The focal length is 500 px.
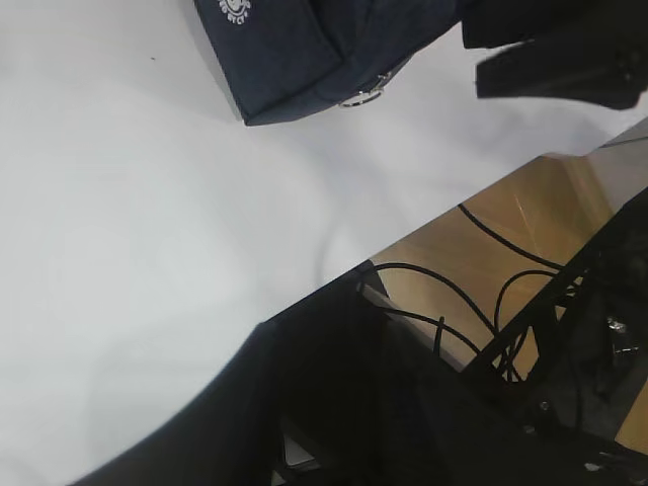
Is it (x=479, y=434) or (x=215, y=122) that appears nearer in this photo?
(x=479, y=434)

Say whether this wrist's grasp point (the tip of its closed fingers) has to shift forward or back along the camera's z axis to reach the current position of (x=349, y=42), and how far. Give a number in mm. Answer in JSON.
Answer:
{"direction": "forward", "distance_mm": 110}

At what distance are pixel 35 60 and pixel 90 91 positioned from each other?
0.032 meters

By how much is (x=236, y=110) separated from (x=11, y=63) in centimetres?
12.9

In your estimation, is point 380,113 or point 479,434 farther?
point 380,113

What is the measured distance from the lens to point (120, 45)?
307 millimetres

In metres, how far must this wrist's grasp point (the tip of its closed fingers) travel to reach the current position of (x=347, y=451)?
0.478

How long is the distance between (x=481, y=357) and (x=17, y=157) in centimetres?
47.0

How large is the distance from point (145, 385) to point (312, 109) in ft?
0.649

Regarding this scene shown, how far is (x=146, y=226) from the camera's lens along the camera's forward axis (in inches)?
12.29

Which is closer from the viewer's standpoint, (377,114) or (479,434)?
(479,434)

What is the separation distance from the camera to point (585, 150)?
46.6 cm

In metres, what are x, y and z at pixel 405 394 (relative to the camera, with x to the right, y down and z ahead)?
(0.015, 0.031, 0.093)

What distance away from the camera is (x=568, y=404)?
445 mm

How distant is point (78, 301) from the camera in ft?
0.974

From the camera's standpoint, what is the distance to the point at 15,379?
283 mm

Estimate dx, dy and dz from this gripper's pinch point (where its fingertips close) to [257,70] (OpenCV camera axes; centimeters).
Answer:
(-4.1, -12.4, 17.2)

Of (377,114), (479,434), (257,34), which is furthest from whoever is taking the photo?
(377,114)

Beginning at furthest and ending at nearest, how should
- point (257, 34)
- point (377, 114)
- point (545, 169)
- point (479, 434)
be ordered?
point (545, 169) → point (377, 114) → point (257, 34) → point (479, 434)

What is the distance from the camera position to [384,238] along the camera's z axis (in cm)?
38.2

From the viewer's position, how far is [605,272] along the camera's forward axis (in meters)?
0.435

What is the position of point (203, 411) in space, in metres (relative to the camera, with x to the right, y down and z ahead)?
(-0.019, 0.029, 0.079)

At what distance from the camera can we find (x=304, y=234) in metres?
0.355

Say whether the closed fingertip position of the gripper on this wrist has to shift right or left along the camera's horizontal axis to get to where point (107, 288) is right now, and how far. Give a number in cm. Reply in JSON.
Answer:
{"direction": "left", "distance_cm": 13.3}

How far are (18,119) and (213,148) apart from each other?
109 mm

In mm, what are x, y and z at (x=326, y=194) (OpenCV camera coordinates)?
(2, -24, 363)

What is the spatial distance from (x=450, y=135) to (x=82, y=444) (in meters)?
0.338
